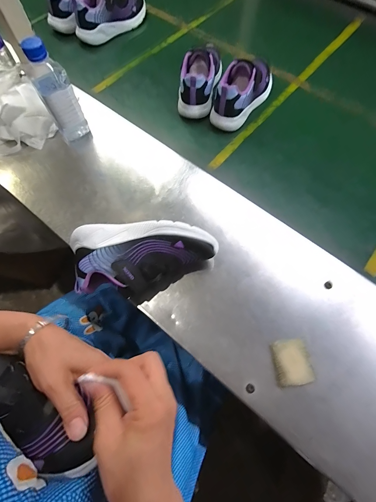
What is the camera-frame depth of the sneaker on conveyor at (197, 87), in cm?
57.1
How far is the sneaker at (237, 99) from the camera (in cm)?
54.2
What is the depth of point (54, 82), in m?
0.435
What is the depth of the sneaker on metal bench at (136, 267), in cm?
37.2
